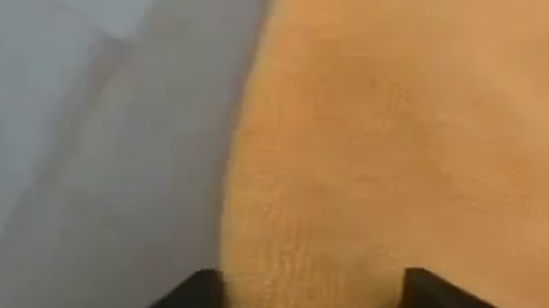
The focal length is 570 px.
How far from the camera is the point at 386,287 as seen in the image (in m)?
0.11

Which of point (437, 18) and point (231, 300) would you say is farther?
point (437, 18)

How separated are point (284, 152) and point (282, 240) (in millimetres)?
18

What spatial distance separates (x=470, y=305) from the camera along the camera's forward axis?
8.7cm

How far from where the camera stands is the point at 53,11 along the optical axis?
120 millimetres

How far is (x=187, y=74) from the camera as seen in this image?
12.5 centimetres

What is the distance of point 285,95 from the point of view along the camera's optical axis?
116mm

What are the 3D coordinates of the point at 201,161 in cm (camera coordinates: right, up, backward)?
(-1.6, -0.2, -12.2)

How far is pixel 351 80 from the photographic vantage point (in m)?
0.12

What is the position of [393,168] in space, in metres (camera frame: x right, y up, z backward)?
(0.025, -0.003, -0.119)

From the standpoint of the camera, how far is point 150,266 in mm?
115

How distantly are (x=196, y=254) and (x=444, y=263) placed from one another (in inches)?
2.03

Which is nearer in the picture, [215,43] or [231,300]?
[231,300]

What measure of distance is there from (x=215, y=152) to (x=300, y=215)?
2.6 centimetres

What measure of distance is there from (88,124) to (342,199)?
0.05m

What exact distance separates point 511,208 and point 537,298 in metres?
0.02

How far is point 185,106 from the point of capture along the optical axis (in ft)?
0.41

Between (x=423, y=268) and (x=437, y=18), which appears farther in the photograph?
(x=437, y=18)

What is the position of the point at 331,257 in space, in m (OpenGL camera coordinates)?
(0.011, -0.020, -0.108)

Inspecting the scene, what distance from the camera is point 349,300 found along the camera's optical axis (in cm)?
10.6

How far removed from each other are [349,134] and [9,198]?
69 mm
